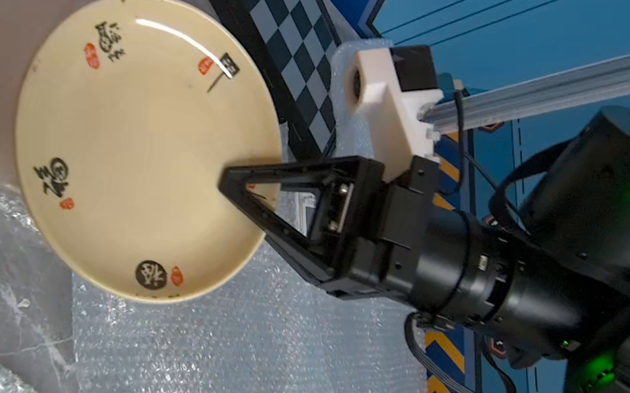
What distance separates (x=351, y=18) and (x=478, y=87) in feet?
0.977

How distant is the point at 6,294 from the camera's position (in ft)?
0.864

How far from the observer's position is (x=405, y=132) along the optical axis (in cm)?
27.8

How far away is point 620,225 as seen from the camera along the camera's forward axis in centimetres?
24.2

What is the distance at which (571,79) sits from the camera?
0.898 m

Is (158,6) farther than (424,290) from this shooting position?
No

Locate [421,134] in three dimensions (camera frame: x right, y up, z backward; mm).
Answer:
(59, 35, -296)

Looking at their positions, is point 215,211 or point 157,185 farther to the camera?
point 215,211

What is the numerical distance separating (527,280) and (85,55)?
0.813 ft

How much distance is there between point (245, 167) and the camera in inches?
10.49

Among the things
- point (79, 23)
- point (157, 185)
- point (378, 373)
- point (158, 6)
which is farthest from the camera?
point (378, 373)

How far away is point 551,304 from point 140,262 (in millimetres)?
216

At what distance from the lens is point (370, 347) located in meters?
0.679

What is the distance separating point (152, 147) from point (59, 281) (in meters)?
0.139

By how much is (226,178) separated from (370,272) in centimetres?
9.2

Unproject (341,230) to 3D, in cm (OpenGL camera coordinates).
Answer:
(1.1, -1.8, -25.7)

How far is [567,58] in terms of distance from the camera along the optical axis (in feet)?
2.844

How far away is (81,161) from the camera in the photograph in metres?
0.203

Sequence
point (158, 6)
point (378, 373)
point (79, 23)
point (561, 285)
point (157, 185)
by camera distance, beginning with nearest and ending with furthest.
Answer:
point (79, 23), point (158, 6), point (157, 185), point (561, 285), point (378, 373)

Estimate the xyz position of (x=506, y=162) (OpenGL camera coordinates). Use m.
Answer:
(0.330, 0.056, -0.939)

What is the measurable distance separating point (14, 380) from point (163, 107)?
17.2 cm

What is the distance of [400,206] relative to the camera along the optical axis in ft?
0.806
